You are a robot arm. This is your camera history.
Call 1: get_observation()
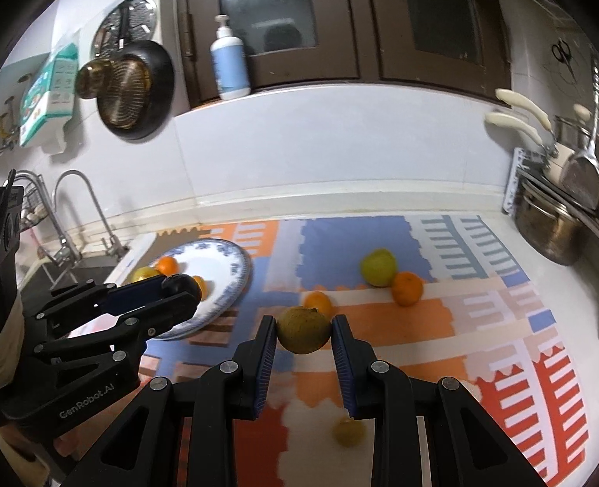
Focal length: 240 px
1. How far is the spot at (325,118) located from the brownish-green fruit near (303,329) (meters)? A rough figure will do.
About 0.38 m.
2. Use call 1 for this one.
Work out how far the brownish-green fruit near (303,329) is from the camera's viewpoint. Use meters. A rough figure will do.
Its depth is about 0.11 m.
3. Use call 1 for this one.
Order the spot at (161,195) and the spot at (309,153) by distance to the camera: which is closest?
The spot at (309,153), I think.
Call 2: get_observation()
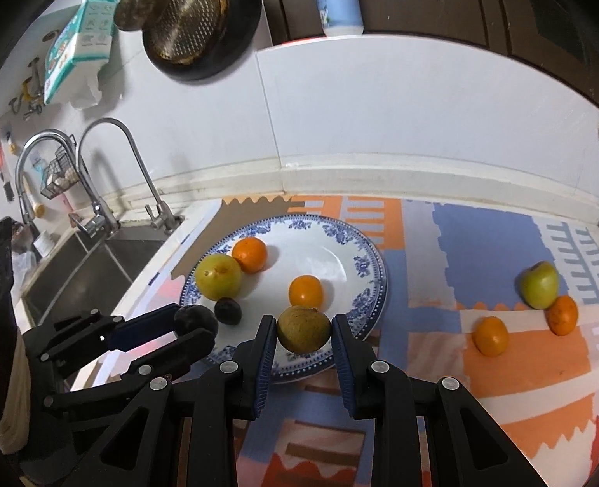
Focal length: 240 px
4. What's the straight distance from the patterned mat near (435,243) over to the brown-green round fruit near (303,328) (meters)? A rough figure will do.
0.22 m or so.
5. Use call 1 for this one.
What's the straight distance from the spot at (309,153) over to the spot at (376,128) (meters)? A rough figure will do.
Just about 0.13 m.
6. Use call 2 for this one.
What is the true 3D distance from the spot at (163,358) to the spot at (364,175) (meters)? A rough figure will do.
About 0.34 m, straight-line.
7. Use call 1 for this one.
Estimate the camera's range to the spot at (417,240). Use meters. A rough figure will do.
Depth: 0.36 m.
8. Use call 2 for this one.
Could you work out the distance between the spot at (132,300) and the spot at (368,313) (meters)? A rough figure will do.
It's about 0.30 m.
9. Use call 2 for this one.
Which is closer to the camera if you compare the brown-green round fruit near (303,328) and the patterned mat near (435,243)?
The nearer one is the brown-green round fruit.
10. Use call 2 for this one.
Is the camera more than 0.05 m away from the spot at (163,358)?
Yep
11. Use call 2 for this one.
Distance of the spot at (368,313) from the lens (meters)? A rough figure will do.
Around 0.19 m.
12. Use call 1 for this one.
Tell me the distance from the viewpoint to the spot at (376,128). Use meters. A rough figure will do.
The depth is 0.38 m.
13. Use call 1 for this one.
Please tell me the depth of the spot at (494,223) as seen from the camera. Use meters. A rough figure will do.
0.37 m from the camera.
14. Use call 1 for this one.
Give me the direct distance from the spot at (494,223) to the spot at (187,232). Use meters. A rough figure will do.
Best guess: 0.64 m.
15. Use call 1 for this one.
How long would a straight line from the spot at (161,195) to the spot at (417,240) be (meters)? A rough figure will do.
I get 0.54 m.
